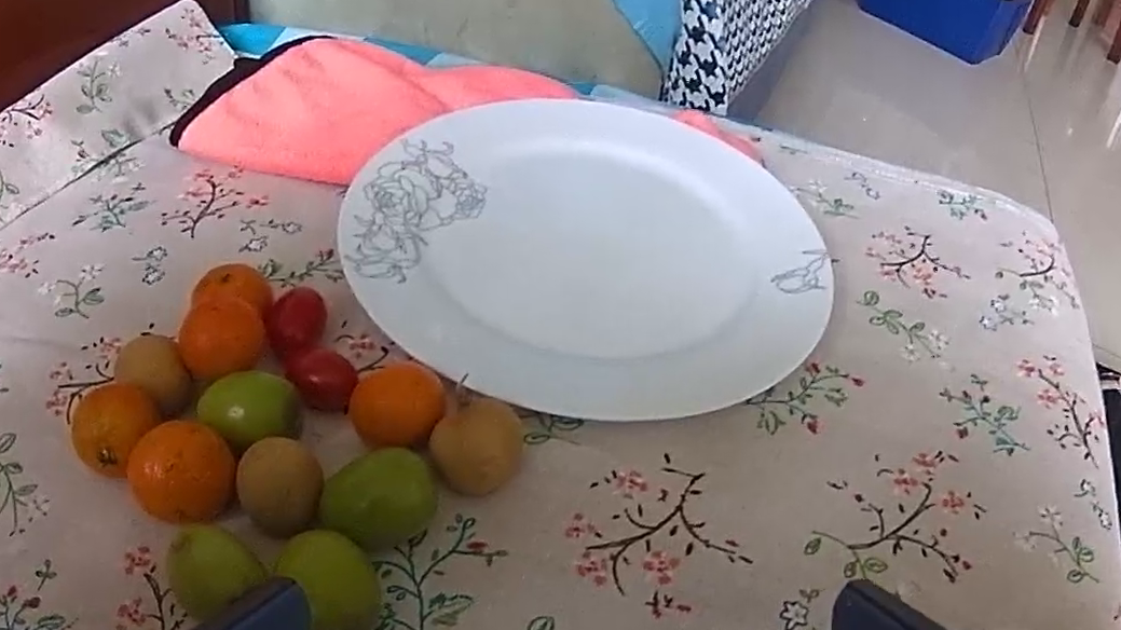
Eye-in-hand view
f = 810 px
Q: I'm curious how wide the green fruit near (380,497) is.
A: Roughly 3.5 centimetres
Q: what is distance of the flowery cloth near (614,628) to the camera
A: Roughly 22.6 centimetres
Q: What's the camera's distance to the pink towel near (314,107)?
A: Roughly 36.9 centimetres
